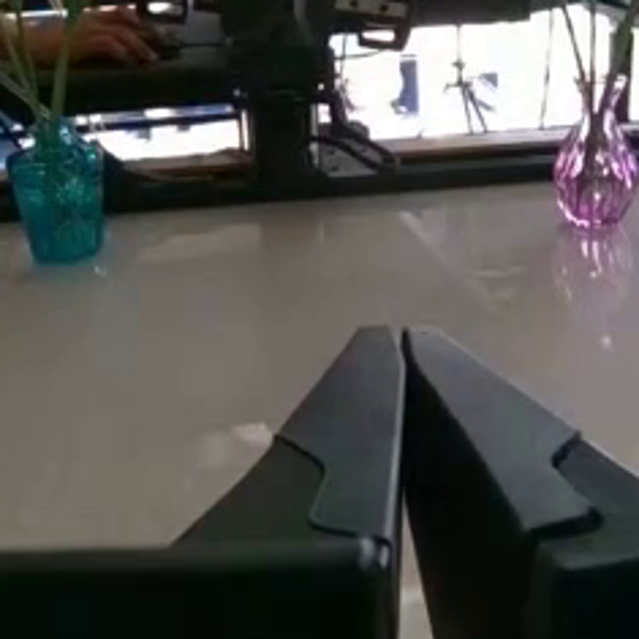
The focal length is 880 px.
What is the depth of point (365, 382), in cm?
8.6
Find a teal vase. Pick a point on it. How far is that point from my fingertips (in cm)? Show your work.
Where the fingertips would meet: at (414, 360), depth ≈ 10.9 cm
Teal vase: at (55, 199), depth ≈ 64.2 cm
Forward = object depth - fingertip depth = 64.2 - 10.9 = 53.3 cm
Right of the fingertips ≈ -21.0 cm
Down from the fingertips ≈ -2.6 cm
Distance = √(forward² + right² + down²) = √(53.3² + (-21.0)² + (-2.6)²) = 57.3 cm
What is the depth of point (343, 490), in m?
0.065
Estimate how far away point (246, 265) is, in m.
0.632
